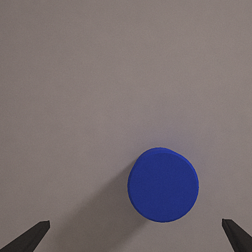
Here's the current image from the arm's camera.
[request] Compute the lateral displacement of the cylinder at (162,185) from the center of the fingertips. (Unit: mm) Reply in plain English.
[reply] Laterally, the cylinder at (162,185) lies away from the gripper tips by 15 mm to the right.
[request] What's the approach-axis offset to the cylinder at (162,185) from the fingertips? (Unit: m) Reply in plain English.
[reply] The along-axis distance from the fingertips to the cylinder at (162,185) works out to 0.008 m.
